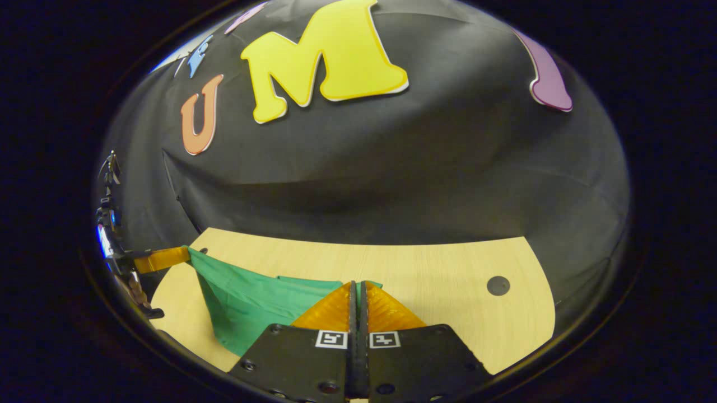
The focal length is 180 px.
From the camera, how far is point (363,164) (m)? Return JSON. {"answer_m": 0.327}
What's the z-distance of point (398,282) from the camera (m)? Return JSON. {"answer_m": 0.283}
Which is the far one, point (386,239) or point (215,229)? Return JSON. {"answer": "point (215,229)"}
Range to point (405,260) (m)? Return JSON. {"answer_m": 0.322}
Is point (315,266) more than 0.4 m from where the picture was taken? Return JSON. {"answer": false}
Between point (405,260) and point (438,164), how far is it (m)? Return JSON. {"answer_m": 0.207}
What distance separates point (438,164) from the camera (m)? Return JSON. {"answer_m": 0.294}
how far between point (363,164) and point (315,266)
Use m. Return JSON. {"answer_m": 0.237}
